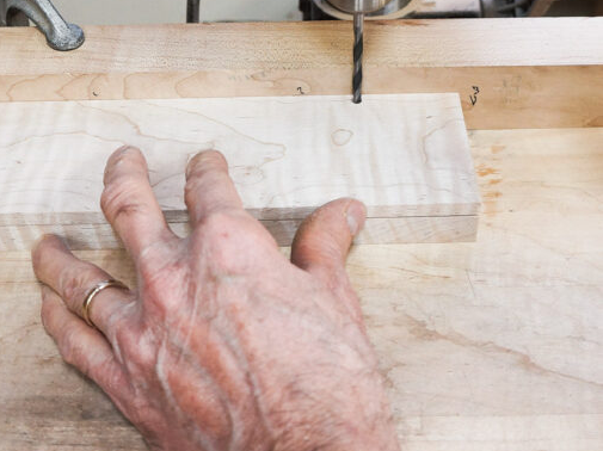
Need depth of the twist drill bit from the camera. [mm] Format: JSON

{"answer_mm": 542}

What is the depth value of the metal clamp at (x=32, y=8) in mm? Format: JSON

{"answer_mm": 584}

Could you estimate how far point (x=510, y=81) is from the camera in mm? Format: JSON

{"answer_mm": 546}

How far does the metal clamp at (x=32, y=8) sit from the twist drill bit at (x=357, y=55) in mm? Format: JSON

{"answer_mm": 158}

